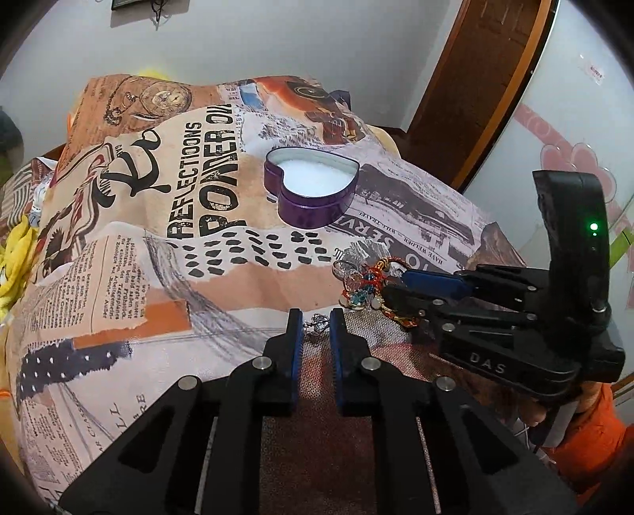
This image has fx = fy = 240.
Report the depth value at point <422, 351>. 15 centimeters.
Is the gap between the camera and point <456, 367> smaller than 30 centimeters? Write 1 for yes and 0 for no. 1
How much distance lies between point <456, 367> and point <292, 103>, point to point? About 64 centimeters, straight-line.
